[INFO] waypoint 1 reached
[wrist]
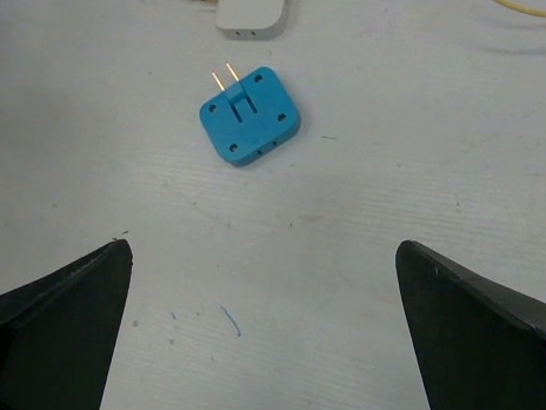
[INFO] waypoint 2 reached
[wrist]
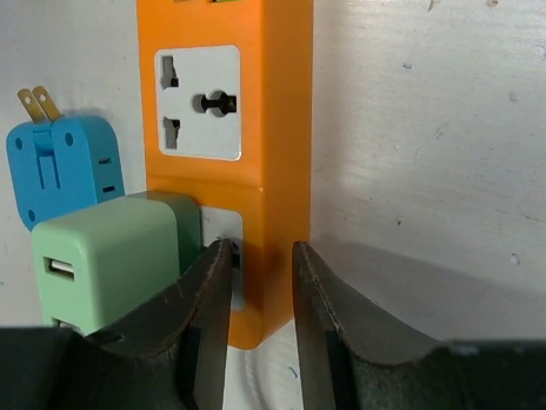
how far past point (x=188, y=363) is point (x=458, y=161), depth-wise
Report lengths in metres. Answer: Roughly 0.061 metres
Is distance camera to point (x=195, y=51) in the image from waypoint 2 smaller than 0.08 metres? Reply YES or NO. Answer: NO
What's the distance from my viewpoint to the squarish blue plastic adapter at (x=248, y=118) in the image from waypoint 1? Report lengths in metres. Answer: Roughly 0.327 metres
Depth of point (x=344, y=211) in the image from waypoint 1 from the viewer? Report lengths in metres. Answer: Roughly 0.313 metres
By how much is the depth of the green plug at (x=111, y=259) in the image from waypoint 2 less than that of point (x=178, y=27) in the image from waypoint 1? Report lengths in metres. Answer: 0.254 metres
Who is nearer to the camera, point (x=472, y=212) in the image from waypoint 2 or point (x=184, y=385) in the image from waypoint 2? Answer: Point (x=184, y=385) in the image from waypoint 2
